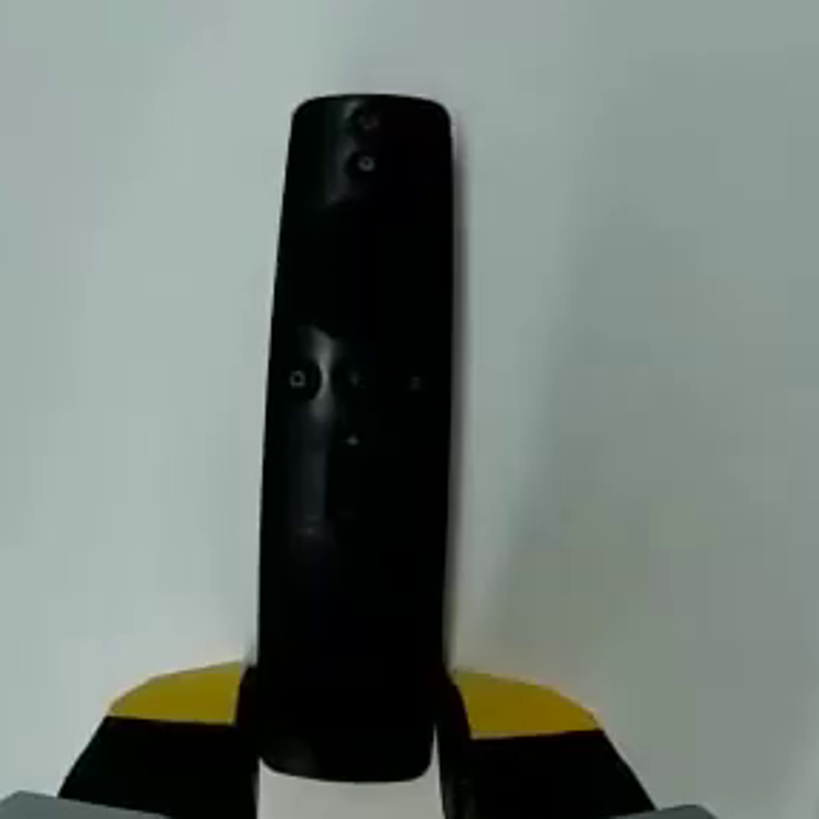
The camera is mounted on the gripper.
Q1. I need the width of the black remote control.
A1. 3.5 centimetres

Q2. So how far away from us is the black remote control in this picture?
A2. 11.4 centimetres

